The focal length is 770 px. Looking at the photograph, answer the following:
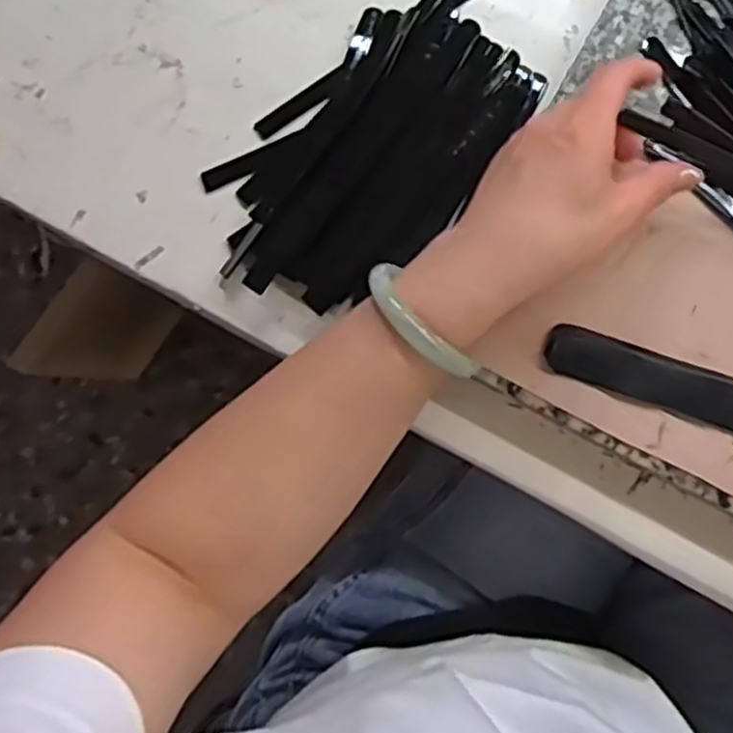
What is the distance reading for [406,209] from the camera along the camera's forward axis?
0.448m

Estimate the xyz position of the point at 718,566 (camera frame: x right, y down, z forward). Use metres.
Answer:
(0.184, 0.103, 0.404)

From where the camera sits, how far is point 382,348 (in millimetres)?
368

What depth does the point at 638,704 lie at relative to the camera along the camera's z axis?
0.448 m

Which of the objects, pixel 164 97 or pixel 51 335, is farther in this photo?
pixel 51 335

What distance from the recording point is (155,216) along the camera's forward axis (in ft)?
1.600

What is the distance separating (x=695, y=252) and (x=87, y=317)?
28.78 inches

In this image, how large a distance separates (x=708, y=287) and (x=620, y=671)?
0.220 meters

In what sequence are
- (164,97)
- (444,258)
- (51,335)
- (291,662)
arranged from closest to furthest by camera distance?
(444,258) → (164,97) → (291,662) → (51,335)

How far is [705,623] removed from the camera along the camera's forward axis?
1.678ft

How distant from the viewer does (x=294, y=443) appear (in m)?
0.378

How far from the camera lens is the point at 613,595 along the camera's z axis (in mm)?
548

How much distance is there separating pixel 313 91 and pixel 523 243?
209mm

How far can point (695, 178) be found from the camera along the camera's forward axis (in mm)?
369

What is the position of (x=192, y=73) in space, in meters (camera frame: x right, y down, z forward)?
(-0.107, -0.186, 0.497)

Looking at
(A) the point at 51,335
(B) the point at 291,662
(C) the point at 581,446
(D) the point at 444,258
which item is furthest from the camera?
(A) the point at 51,335

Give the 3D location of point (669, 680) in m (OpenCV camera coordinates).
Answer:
(0.196, 0.193, 0.516)

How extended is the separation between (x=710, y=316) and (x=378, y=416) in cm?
18.0

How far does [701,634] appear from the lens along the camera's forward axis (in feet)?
1.680

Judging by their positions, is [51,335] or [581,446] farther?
[51,335]

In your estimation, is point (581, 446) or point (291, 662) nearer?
point (581, 446)

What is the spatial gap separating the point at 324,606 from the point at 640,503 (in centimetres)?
20.8

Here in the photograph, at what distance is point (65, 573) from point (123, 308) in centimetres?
65.4
